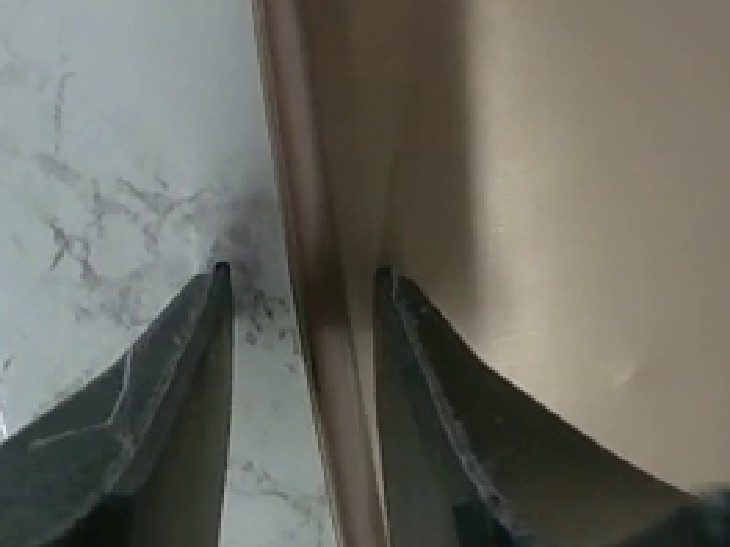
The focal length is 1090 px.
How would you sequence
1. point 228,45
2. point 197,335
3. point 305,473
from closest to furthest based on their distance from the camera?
point 197,335 < point 228,45 < point 305,473

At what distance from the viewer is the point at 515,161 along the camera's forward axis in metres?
0.147

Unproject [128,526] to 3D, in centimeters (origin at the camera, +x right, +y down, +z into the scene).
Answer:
(-1.5, 1.6, 7.2)

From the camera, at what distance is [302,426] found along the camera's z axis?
165mm

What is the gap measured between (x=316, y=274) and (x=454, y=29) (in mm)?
39

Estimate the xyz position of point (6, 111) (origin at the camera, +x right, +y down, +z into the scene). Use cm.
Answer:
(-4.8, -2.2, 14.1)

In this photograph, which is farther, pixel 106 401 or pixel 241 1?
pixel 241 1

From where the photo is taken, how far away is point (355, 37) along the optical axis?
0.452 feet

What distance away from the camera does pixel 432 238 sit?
0.151 m

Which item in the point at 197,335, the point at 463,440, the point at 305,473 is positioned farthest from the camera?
the point at 305,473

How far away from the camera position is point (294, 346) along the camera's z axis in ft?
0.521

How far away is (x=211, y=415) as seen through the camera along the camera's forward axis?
122 millimetres

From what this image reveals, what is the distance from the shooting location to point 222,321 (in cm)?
13.6

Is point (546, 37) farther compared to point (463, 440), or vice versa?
point (546, 37)

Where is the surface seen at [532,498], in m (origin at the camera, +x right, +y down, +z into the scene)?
(0.011, 0.015, 0.077)

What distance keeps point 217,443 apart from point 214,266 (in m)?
0.031

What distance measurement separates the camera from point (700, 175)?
0.149m

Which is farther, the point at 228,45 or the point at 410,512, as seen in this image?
the point at 228,45

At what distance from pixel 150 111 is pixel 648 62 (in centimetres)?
6.6

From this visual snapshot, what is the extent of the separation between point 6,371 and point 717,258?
0.337ft

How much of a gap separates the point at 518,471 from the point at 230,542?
98 millimetres

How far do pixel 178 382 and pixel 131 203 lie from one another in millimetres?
50

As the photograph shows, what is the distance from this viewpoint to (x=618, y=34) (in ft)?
0.460
